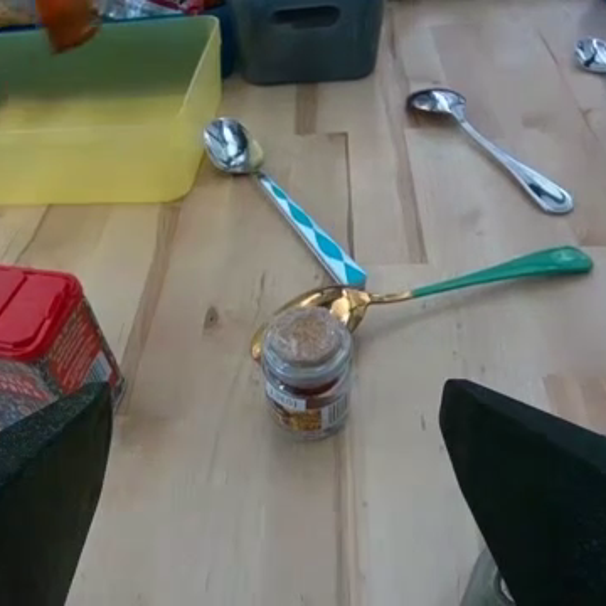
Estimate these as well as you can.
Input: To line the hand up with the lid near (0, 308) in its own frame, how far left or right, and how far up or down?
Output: left: 10.7 cm and down: 2.4 cm
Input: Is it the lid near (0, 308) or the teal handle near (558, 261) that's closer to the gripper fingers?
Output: the lid
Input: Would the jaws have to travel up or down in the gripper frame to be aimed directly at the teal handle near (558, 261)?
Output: down
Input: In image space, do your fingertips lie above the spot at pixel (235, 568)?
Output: yes
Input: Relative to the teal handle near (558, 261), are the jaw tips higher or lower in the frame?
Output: lower
